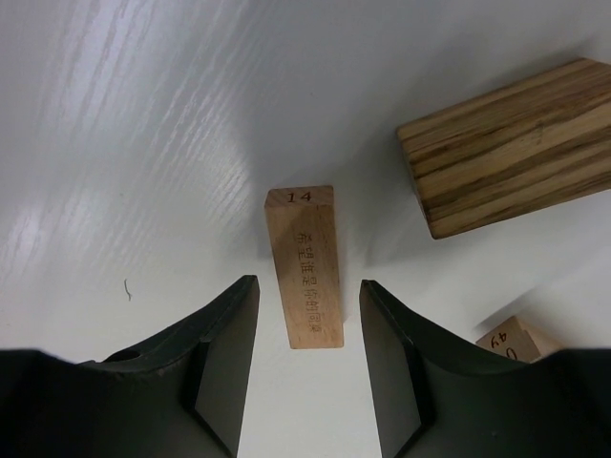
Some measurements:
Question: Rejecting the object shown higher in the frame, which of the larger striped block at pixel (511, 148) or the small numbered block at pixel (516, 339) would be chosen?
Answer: the small numbered block

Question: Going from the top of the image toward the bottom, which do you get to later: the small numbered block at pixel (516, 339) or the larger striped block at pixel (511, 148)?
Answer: the small numbered block

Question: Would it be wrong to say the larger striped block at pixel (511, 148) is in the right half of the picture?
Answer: no

